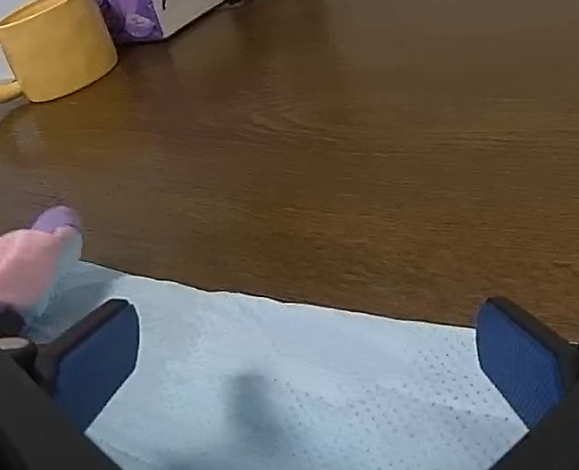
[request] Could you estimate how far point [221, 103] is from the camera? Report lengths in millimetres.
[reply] about 434 mm
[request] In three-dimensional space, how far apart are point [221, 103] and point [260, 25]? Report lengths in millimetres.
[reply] about 152 mm
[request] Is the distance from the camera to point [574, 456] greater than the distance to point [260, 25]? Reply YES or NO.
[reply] NO
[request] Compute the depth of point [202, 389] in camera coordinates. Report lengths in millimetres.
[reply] about 218 mm
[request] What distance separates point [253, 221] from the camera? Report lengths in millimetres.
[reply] about 307 mm
